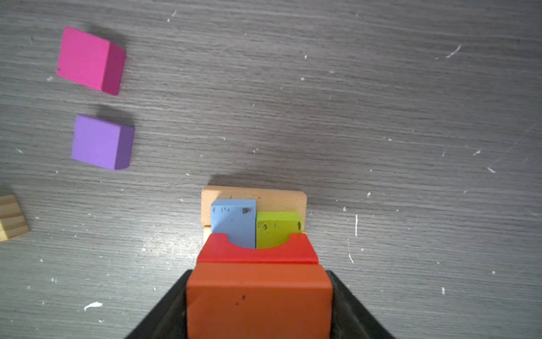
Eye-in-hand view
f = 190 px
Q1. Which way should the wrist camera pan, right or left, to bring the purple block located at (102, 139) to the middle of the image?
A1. left

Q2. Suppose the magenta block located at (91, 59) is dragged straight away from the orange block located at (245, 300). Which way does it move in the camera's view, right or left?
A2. left

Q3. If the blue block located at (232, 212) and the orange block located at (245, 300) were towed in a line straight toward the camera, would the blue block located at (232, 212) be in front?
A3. no

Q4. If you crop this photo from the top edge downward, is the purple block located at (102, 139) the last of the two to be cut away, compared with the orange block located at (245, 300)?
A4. no

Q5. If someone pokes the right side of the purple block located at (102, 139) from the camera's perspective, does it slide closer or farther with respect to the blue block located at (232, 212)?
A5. farther

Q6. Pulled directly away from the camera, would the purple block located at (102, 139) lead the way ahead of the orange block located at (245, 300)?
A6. yes

